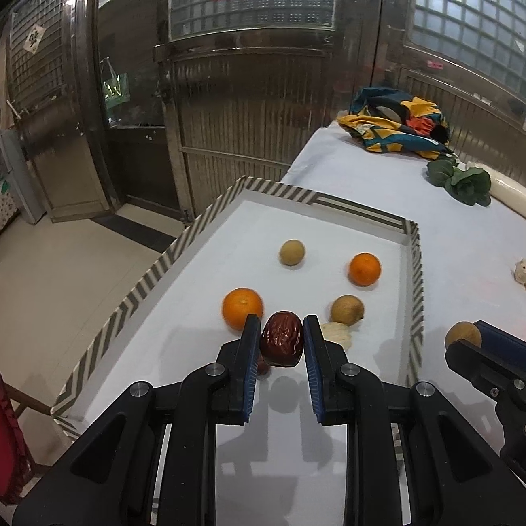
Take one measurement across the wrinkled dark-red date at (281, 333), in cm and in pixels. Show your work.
Real size ~ 2.6 cm
Endpoints: (281, 311), (281, 366)
Size in the image = 366 - 311 = 55 px
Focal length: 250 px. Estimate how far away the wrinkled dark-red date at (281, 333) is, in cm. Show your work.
Depth = focal length * real size / size in the image = 250 * 2.6 / 55 = 11.8 cm
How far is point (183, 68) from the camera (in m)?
0.689
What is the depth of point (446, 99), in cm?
47.3
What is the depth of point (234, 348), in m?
0.096
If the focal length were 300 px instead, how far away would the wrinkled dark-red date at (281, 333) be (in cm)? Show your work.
Depth = focal length * real size / size in the image = 300 * 2.6 / 55 = 14.2 cm
